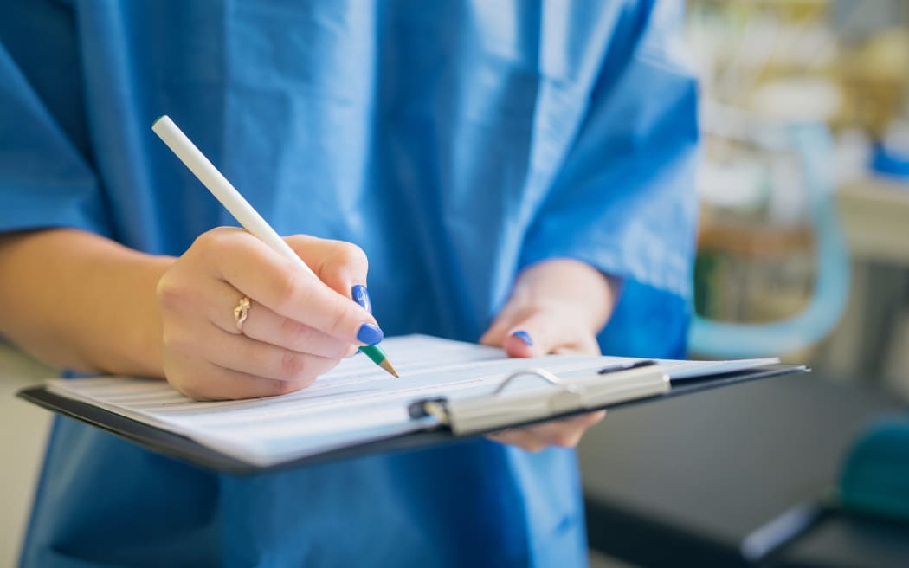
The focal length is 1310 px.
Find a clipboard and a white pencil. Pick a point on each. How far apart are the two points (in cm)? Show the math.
Clipboard: pixel (442, 410), depth: about 55.1 cm
White pencil: pixel (239, 207), depth: about 61.6 cm
Gap in the image plane: about 13.1 cm
Depth gap = 61.6 - 55.1 = 6.5 cm
Total distance = sqrt(gap in the image plane^2 + depth gap^2) = sqrt(13.1^2 + 6.5^2) = 14.6 cm
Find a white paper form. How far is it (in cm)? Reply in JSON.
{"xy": [326, 401], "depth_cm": 62.8}
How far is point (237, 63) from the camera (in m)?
0.786
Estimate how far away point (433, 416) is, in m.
0.563
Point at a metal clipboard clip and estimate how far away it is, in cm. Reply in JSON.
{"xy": [544, 397], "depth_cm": 57.1}
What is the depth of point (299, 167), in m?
0.800
